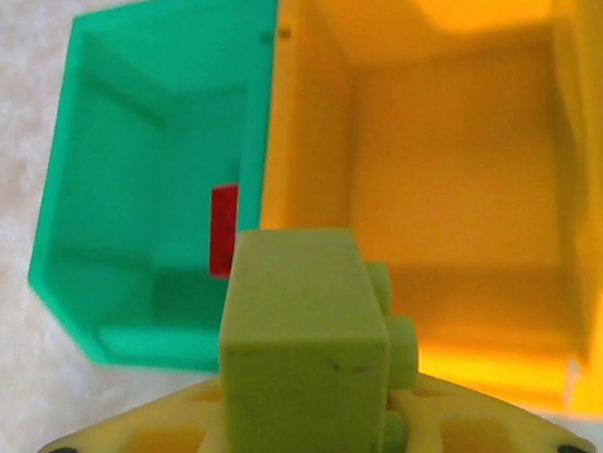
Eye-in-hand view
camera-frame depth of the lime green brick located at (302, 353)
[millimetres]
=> 52 millimetres
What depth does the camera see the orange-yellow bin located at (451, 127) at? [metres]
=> 0.247 metres
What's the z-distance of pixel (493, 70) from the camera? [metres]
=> 0.245 metres
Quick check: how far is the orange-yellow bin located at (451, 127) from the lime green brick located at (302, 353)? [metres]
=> 0.218 metres
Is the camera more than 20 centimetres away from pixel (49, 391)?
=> Yes
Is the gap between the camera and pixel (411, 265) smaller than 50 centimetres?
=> Yes
